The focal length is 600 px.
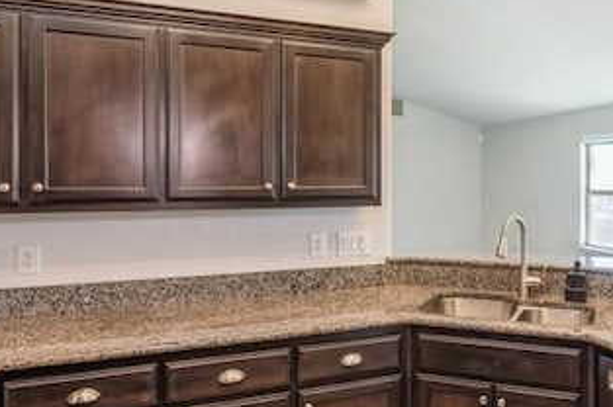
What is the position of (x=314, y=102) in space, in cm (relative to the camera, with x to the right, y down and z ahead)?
(5, -45, 268)

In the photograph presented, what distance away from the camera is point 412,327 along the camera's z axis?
2.45 metres

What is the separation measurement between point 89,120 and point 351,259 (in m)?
1.32

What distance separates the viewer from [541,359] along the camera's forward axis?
216 centimetres

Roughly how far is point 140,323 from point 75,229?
55 cm

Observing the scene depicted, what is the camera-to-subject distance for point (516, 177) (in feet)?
25.6

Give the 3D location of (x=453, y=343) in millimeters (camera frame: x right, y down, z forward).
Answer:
(593, 559, 2355)

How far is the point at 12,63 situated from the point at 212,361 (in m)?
1.29

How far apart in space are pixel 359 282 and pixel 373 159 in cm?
65

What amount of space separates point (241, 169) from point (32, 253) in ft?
2.98

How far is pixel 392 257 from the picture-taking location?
3.07 meters

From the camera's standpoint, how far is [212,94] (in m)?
2.57

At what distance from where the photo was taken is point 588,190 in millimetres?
6532

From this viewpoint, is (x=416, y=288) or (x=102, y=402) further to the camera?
(x=416, y=288)

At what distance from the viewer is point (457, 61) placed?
6.01m

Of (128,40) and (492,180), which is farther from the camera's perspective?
(492,180)

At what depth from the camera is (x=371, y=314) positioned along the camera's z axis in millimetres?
2476

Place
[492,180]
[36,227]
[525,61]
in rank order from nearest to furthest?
1. [36,227]
2. [525,61]
3. [492,180]

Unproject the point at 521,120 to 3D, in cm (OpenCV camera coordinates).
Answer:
(286, -110, 759)

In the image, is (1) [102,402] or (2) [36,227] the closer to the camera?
(1) [102,402]

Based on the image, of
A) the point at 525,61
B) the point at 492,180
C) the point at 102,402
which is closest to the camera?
the point at 102,402

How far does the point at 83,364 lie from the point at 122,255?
72cm

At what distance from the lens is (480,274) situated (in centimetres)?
288
